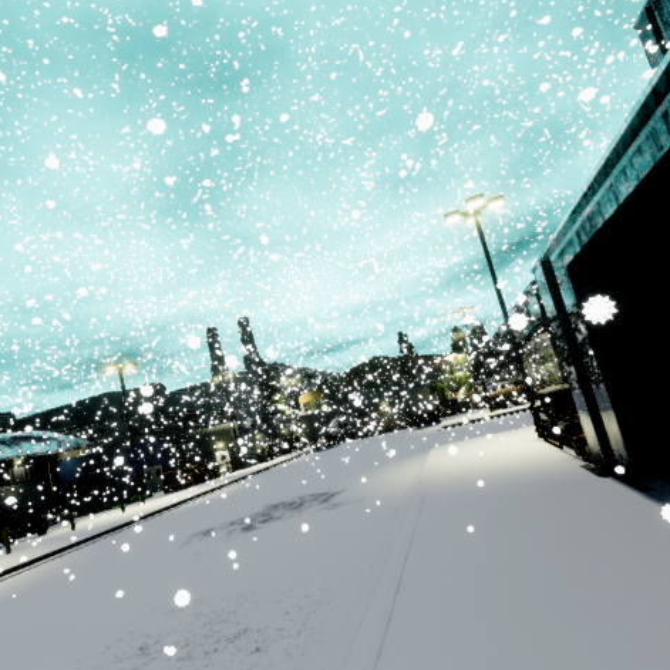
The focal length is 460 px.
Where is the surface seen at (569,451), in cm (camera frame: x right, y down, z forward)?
(687, 349, 1354)

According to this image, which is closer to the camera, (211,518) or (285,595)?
(285,595)

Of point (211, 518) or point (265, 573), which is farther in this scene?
point (211, 518)

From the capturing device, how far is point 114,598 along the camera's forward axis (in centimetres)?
983

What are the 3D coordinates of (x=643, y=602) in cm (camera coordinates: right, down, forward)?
(303, 265, 447)

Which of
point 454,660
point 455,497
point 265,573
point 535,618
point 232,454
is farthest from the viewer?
point 232,454

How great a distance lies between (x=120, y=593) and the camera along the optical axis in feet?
27.6

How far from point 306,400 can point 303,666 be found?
6144 cm

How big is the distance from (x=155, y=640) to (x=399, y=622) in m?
4.28

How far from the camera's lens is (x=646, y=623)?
410 cm

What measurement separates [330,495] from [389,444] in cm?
1947

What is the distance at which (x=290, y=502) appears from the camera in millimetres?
17820

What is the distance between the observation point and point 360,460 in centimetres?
2872

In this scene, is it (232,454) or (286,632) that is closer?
(286,632)

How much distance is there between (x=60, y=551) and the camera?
18.2 meters

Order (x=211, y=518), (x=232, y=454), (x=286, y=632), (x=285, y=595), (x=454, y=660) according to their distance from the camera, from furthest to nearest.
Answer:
(x=232, y=454), (x=211, y=518), (x=285, y=595), (x=286, y=632), (x=454, y=660)

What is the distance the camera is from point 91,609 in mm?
9351

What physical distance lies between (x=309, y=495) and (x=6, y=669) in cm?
1243

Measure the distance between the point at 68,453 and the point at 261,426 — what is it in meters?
19.6

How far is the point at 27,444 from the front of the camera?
1406 inches

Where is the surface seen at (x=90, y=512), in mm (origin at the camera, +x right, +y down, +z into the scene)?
(-19313, 14101, 34251)

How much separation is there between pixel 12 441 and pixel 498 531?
41.1m

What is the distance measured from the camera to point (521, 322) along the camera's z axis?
162 inches
